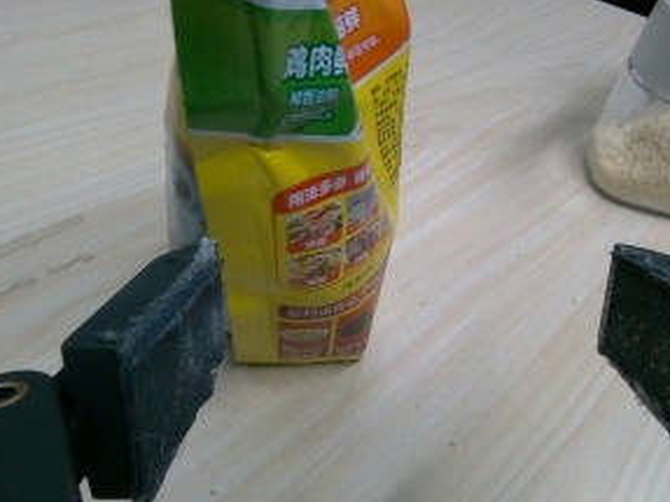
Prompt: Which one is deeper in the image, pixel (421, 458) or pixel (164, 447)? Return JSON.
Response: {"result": "pixel (421, 458)"}

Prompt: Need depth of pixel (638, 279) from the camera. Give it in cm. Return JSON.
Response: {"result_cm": 8.3}

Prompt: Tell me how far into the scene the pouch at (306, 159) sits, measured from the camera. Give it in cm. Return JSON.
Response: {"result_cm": 11.5}

